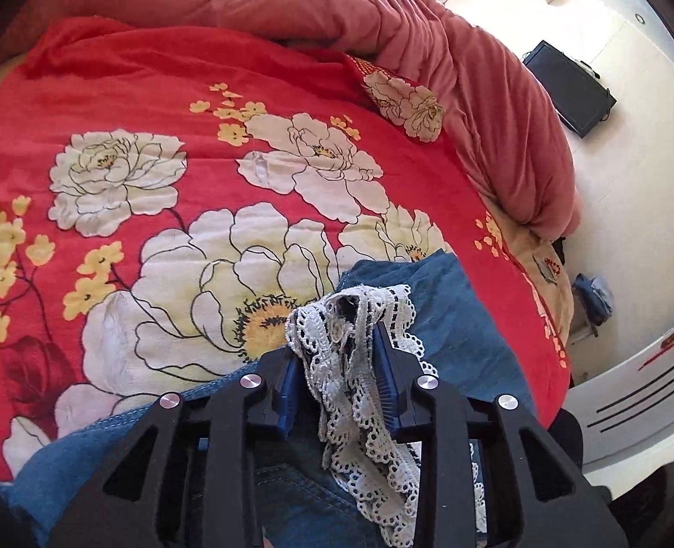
Nearer to camera: the point at 153,287, or the point at 514,141? -> The point at 153,287
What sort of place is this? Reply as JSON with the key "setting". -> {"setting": "bedroom"}
hey which is further back, the red floral bedspread at pixel 161,118 or the pink quilt at pixel 469,96 -> The pink quilt
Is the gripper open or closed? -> Partly open, around white lace
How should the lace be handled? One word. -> Gently
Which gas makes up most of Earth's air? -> Nitrogen
